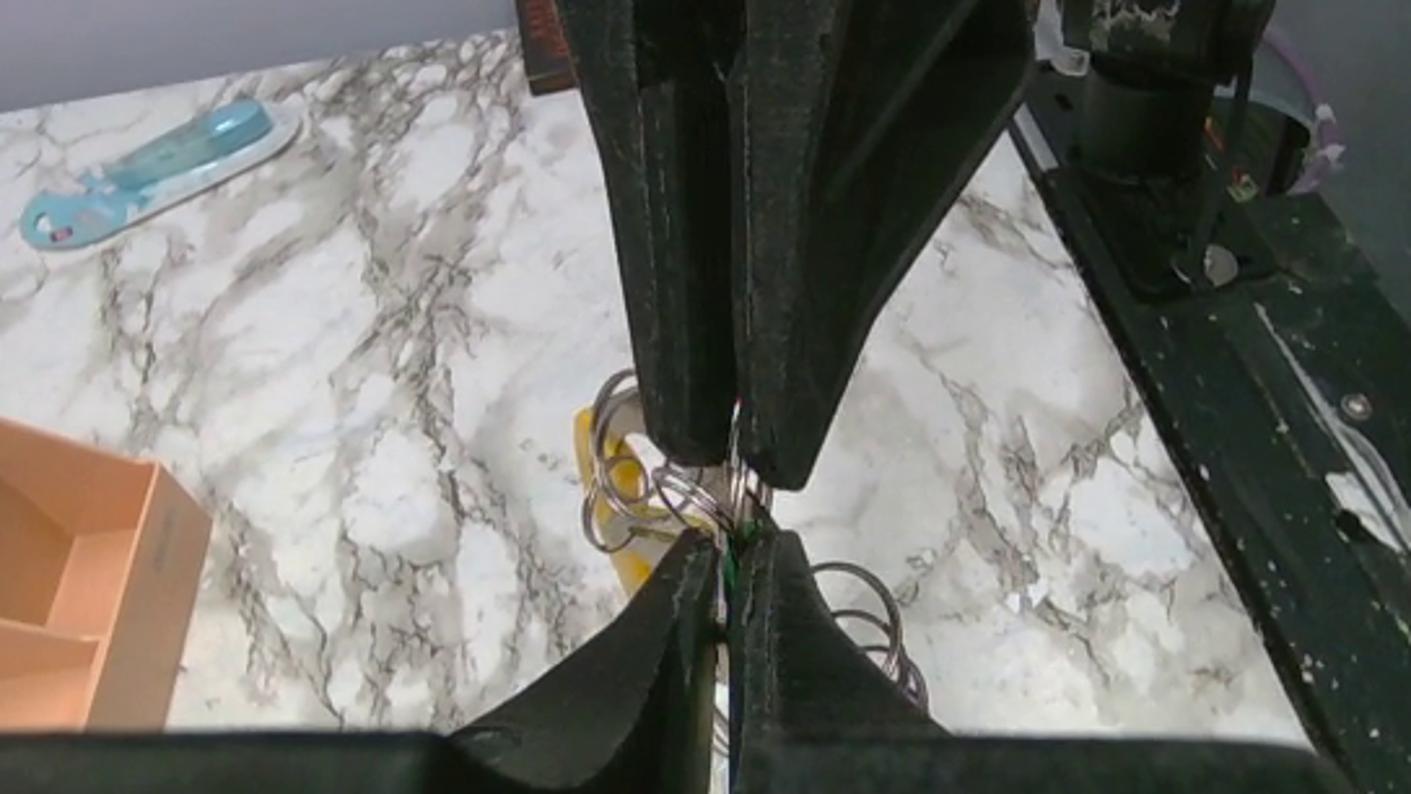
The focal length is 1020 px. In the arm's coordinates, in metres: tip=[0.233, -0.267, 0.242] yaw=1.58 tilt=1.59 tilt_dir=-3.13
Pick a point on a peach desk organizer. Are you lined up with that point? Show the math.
Peach desk organizer: at (76, 543)
Where the gripper would land, going straight down: (735, 555)
Gap right in the picture ≈ -0.328 m
Gap up in the picture ≈ 0.169 m
Picture right, in the arm's axes = (cos(yaw), sin(yaw)) = (cos(1.58), sin(1.58)) = (-0.009, 1.000)
Picture up, in the arm's axes = (-sin(yaw), cos(yaw)) = (-1.000, -0.009)
Move = gap right × picture right + gap up × picture up = -0.328 × (-0.009, 1.000) + 0.169 × (-1.000, -0.009) = (-0.166, -0.330) m
Target = tip + move = (0.233, -0.267) + (-0.166, -0.330) = (0.067, -0.597) m
Distance to move = √((-0.166)² + (-0.330)²) = 0.369 m
Lined up (within 0.02 m)? 0.369 ≥ 0.02, so no
